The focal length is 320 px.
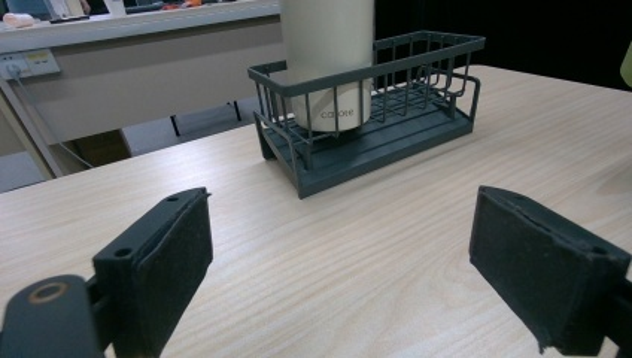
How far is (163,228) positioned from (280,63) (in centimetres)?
28.8

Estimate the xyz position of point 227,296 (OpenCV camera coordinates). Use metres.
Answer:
(-0.059, 0.077, 0.213)

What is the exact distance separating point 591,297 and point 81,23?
1.61 m

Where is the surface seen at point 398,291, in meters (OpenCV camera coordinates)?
(0.052, 0.071, 0.205)

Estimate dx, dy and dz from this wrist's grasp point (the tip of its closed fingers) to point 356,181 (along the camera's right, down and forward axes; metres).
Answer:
(0.030, -0.006, 0.204)

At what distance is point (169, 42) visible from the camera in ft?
4.40

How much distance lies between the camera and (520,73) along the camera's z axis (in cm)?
56.2

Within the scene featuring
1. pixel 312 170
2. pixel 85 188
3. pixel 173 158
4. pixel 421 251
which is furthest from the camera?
pixel 173 158

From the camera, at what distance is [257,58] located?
153.8cm

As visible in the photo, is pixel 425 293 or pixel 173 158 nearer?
pixel 425 293

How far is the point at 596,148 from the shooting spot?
331 millimetres

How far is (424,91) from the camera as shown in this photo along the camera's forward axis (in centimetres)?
40.5

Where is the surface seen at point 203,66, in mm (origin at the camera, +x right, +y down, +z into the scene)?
(-506, -507, 1449)

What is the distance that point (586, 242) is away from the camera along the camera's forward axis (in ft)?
0.21

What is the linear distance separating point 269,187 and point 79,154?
69.37 inches

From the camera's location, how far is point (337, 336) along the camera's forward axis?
0.602 feet

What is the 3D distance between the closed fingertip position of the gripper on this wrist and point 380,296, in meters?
0.12

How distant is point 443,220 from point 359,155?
0.10 meters

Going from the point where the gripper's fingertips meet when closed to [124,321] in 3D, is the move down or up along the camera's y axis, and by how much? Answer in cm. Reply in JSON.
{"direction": "down", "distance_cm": 2.0}

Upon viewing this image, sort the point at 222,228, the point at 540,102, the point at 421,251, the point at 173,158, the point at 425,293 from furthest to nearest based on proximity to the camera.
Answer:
the point at 540,102 > the point at 173,158 > the point at 222,228 > the point at 421,251 > the point at 425,293

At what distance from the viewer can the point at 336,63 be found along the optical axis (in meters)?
0.27

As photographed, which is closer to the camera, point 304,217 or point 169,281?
point 169,281

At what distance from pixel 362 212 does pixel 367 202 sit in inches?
0.60

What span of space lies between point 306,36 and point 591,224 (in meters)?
0.26

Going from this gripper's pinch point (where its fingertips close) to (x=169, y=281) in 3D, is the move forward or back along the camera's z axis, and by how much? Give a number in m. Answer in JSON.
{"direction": "back", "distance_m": 0.042}

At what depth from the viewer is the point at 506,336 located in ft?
0.57

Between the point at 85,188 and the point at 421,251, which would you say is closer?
the point at 421,251
